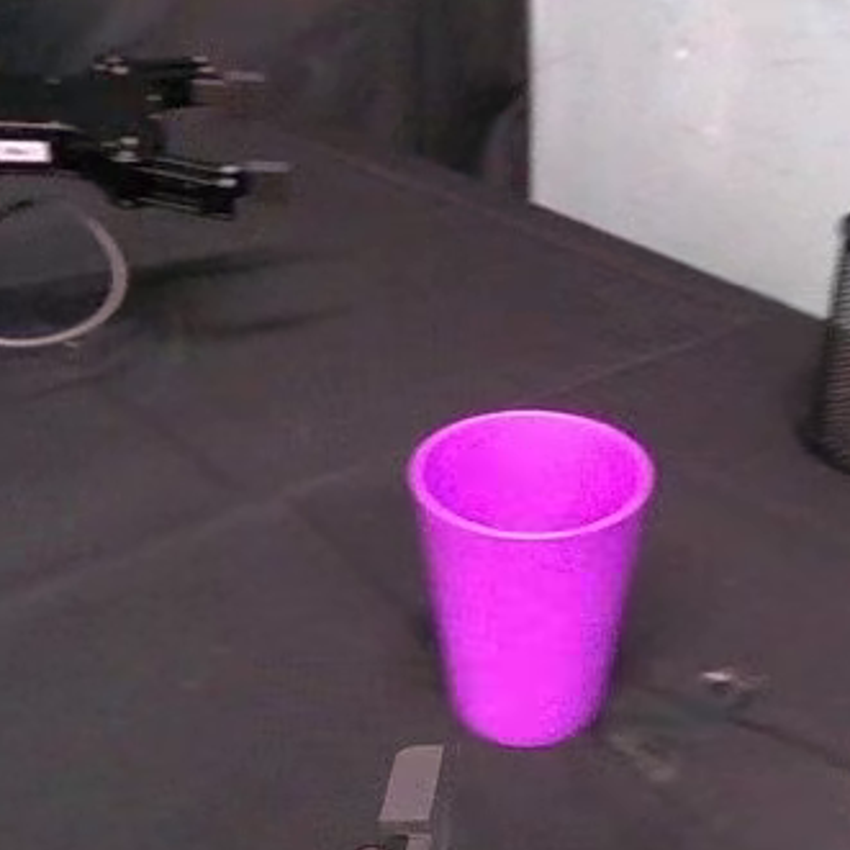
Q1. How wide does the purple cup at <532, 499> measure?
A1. The purple cup at <532, 499> measures 5.3 cm across.

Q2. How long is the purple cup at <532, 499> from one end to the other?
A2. Along its longest axis, the purple cup at <532, 499> measures 9.7 cm.

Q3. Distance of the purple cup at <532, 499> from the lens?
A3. The estimated depth of the purple cup at <532, 499> from the camera is 31.1 cm.

